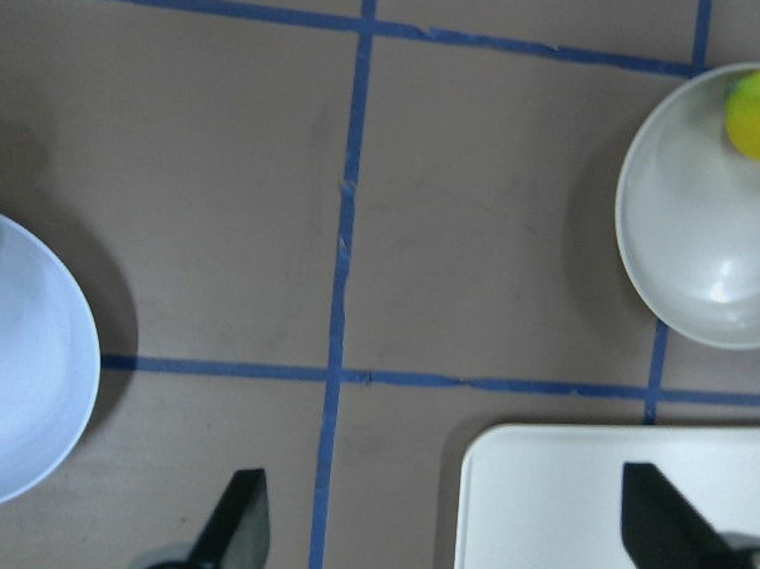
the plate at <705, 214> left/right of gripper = Right
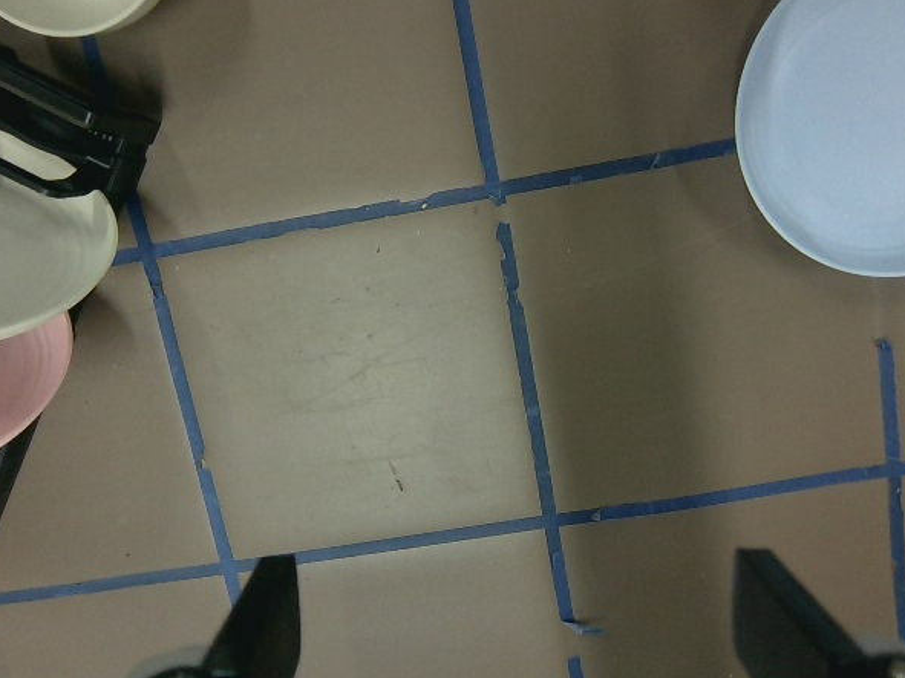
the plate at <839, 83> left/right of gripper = Right
